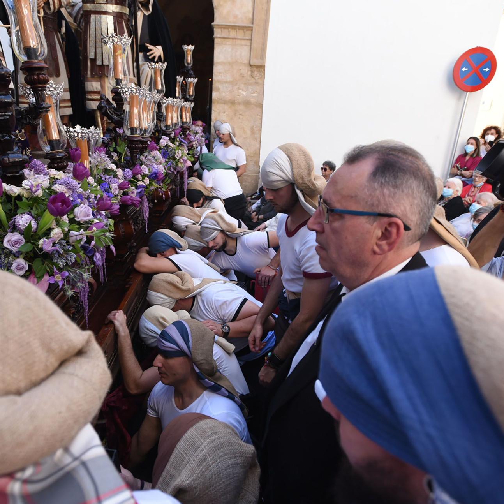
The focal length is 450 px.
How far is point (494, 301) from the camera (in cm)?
66.8
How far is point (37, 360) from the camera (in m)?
0.715
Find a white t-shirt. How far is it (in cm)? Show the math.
Position in the image: (198, 405)
Opposite edges: (147, 399), (245, 421)
Apparent size = sqrt((245 - 147)^2 + (421 - 399)^2) = 100 px
True size: about 37.8 cm
Depth = focal length * true size / apparent size = 450 * 37.8 / 100 = 170.1 cm
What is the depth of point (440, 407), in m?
0.674
